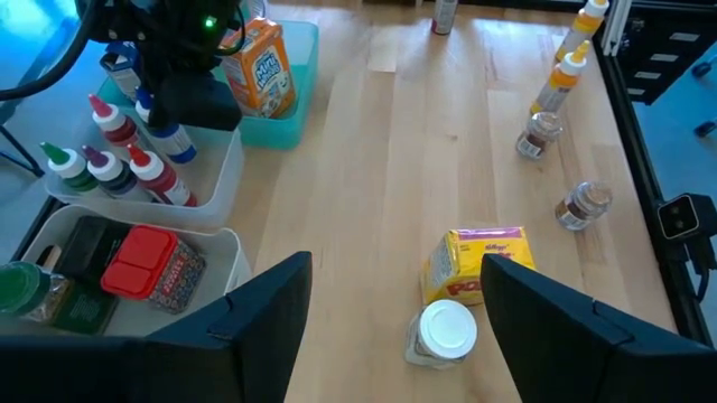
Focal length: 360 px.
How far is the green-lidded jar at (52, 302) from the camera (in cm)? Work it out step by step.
Actual span ≈ 4.1 cm
Edges: (47, 324), (60, 276)
Apparent span = √((60 - 47)² + (324 - 276)²) = 50 px
Distance from the camera = focal length × actual span / apparent span = 360 × 4.1 / 50 = 29.5 cm
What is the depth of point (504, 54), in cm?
59.3
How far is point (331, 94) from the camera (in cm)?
54.3
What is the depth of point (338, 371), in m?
0.36
